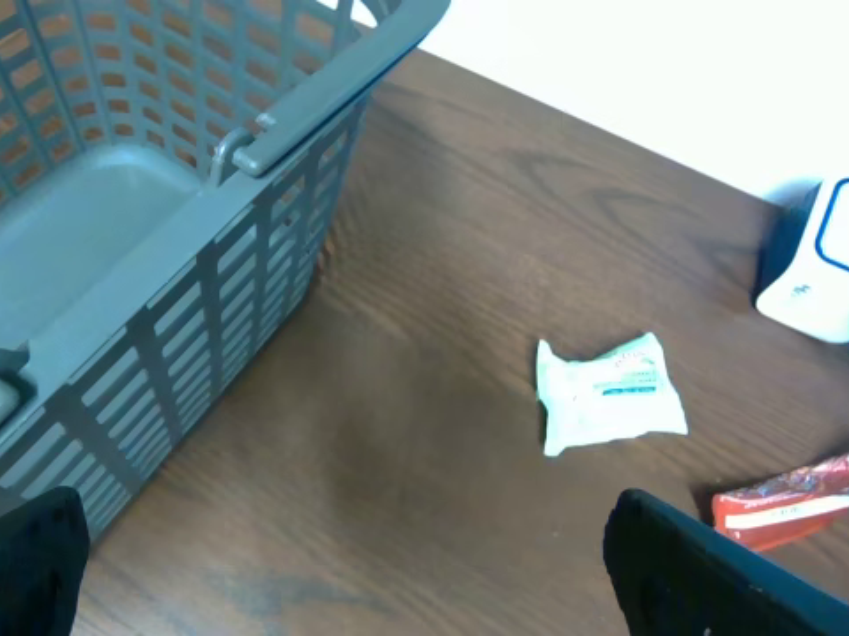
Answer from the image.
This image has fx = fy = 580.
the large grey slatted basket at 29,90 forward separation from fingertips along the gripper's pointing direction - 37.6 centimeters
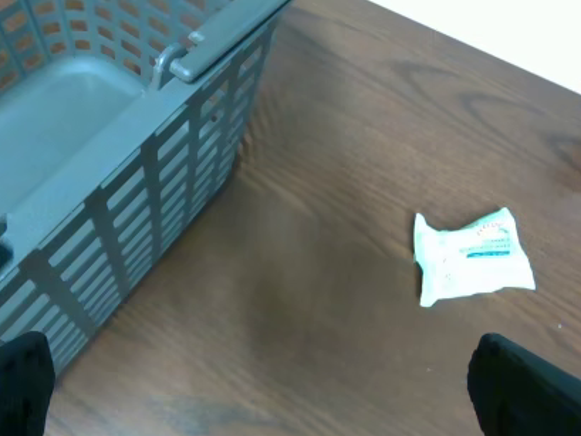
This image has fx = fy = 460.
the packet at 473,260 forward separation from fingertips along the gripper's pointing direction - 29.0 centimeters
